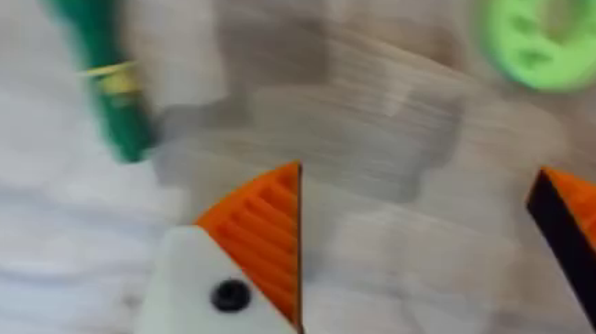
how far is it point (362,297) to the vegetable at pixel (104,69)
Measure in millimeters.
Roughly 213 mm in a straight line.
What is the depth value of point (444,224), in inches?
13.3 in.
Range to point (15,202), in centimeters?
27.3 cm or so.
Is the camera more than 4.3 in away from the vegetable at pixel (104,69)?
Yes.
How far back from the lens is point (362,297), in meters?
That's 0.336 m.
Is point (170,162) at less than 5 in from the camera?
No.
